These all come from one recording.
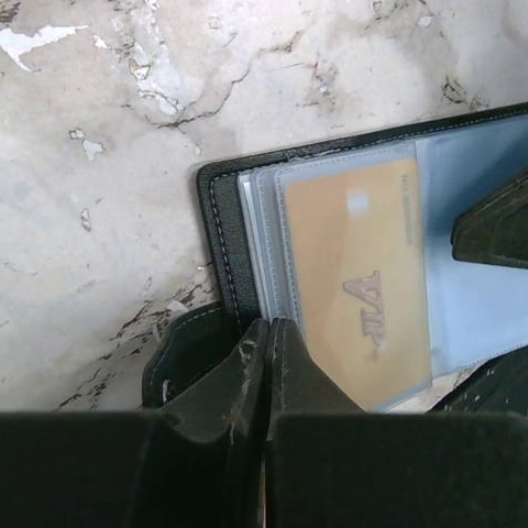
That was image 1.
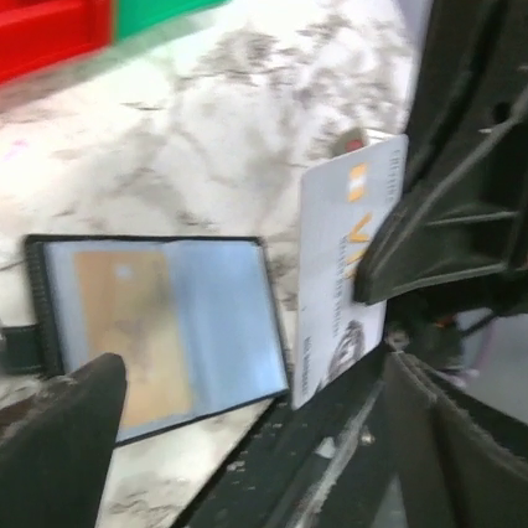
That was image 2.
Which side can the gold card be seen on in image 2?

left

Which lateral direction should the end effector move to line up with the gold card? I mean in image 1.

right

